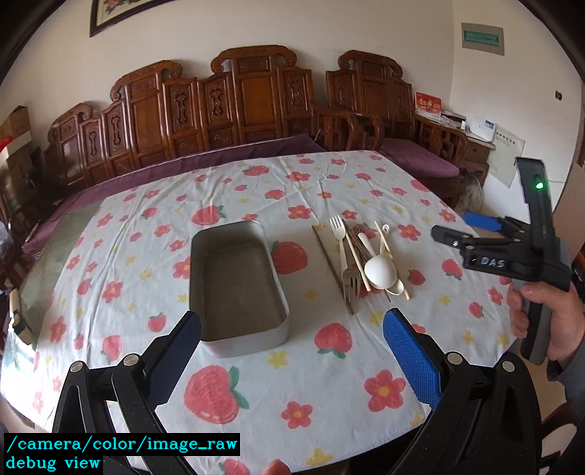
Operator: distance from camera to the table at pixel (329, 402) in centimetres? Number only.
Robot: 21.6
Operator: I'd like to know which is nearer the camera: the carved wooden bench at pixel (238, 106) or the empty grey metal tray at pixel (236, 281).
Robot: empty grey metal tray
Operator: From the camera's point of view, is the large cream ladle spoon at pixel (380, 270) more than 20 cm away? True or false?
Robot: true
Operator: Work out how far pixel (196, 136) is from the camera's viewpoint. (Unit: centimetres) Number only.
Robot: 114.4
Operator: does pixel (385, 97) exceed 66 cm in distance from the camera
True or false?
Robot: true
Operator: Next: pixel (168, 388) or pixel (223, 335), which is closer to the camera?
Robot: pixel (168, 388)
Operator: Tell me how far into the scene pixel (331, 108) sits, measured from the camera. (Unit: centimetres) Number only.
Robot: 103.3
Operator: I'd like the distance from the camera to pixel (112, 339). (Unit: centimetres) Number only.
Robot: 25.8
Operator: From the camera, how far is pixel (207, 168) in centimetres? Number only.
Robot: 69.2
